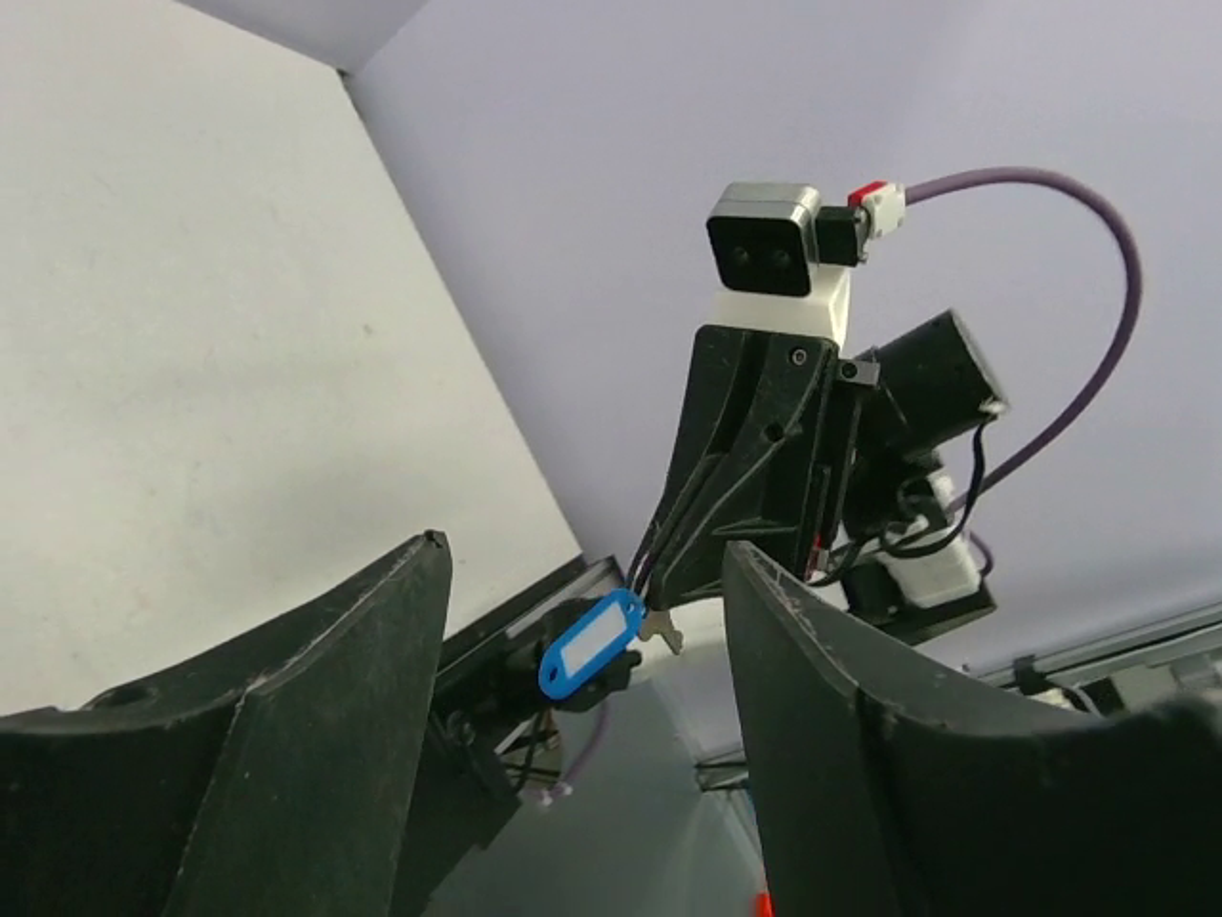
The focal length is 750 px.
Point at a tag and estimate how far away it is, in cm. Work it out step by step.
Location: (579, 654)
Opposite edges: (540, 689), (641, 598)
Span in pixels = √((641 − 540)² + (689 − 598)²) = 136 px
Physical span ≈ 4.5 cm
Distance from the camera = focal length × physical span ÷ span in pixels = 750 × 4.5 ÷ 136 = 24.8 cm
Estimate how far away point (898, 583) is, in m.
0.594
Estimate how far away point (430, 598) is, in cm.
13.5
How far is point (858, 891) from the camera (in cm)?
7.1
